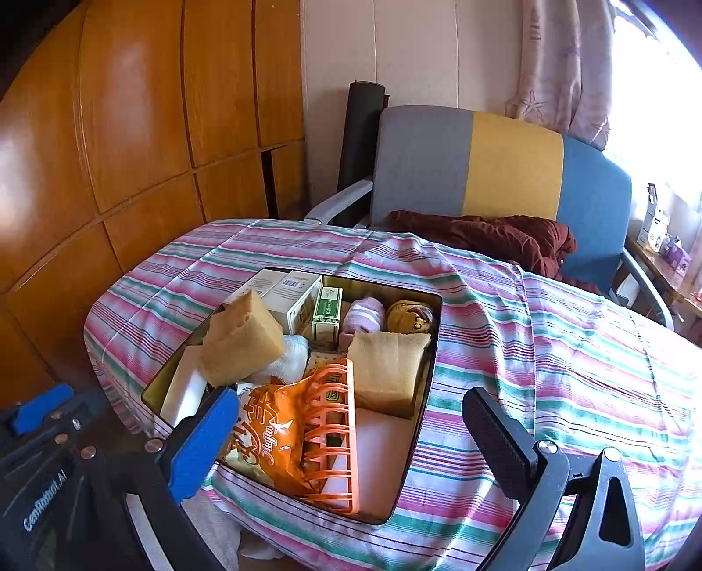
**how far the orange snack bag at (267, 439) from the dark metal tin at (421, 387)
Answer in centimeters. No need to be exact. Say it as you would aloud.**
Fourteen centimetres

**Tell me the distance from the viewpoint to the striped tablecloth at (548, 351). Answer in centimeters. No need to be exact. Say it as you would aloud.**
Thirty-one centimetres

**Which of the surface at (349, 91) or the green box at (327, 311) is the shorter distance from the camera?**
The green box at (327, 311)

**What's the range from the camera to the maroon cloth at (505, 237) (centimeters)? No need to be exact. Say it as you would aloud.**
Sixty-two centimetres

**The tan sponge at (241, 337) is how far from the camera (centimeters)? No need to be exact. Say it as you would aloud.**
Twenty-three centimetres

